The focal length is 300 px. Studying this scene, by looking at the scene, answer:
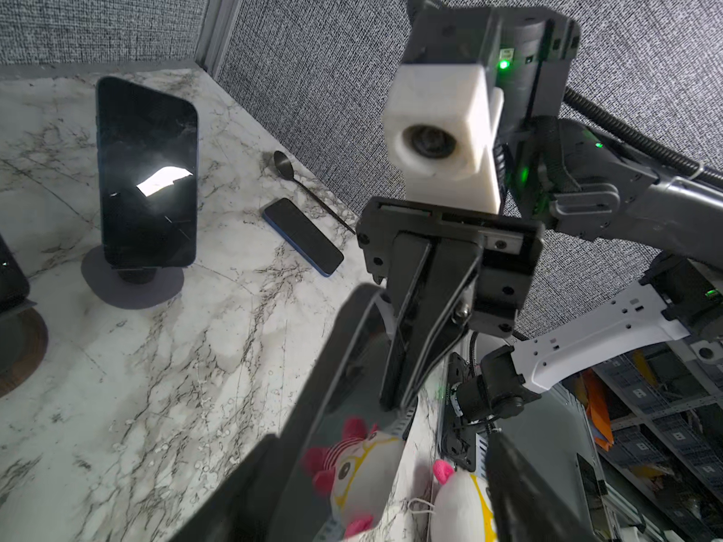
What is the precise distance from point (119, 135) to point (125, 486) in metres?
0.267

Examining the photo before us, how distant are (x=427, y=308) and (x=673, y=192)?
8.69 inches

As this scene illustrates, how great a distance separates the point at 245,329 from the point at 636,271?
78.9 centimetres

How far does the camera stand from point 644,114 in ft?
1.626

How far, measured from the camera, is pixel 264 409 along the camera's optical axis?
34.6 cm

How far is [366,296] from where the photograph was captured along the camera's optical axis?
0.086 meters

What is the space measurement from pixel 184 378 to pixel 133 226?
0.144 m

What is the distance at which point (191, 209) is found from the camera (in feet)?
1.025

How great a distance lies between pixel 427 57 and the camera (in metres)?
0.098

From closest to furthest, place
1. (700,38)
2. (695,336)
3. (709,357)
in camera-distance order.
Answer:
(695,336) < (709,357) < (700,38)

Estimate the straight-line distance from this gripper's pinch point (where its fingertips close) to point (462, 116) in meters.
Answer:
0.102

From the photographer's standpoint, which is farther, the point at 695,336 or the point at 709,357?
the point at 709,357

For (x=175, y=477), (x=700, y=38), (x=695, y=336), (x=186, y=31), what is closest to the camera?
(x=175, y=477)

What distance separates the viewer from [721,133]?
0.471 meters

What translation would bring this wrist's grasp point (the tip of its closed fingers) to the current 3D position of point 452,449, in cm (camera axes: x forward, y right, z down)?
(37.5, 14.0, 21.3)

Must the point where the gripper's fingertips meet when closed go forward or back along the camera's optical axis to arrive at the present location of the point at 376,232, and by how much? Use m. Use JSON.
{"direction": "forward", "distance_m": 0.080}

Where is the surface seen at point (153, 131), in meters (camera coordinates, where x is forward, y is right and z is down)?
(0.281, -0.180, -0.113)

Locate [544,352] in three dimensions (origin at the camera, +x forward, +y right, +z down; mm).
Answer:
(408, 259, 107)

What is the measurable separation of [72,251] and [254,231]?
0.202 meters

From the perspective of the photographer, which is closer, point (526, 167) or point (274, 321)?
point (526, 167)

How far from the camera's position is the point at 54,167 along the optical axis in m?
0.360

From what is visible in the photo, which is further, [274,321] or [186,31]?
[186,31]

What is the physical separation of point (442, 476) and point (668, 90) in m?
0.673

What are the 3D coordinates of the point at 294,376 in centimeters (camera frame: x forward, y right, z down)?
(38.9, -8.3, 12.6)

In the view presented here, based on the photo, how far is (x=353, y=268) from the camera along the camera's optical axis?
1.897 ft

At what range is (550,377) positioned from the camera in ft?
1.323

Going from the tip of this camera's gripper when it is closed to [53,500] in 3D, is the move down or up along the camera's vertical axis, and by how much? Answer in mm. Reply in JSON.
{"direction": "down", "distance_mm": 101}
